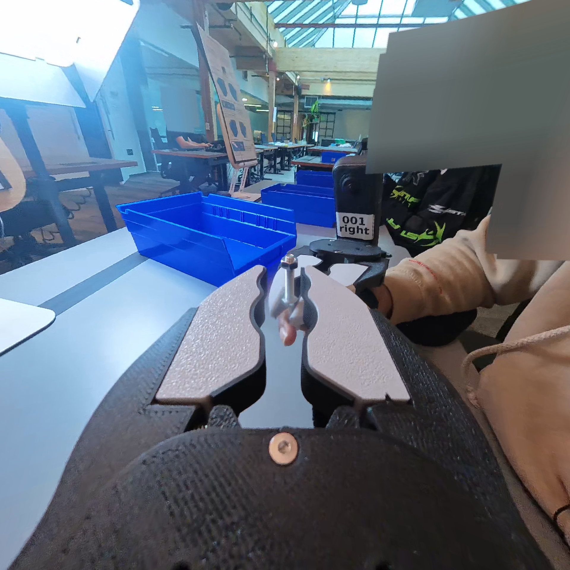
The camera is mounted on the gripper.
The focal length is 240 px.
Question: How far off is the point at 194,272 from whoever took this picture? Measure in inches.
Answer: 17 in

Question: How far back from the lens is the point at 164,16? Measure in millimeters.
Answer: 4515 mm

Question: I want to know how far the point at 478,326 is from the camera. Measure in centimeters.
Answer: 147 cm

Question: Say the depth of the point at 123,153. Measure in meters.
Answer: 4.92 m

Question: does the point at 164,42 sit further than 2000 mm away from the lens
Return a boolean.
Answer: true

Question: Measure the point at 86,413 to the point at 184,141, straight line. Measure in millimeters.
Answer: 3860 mm

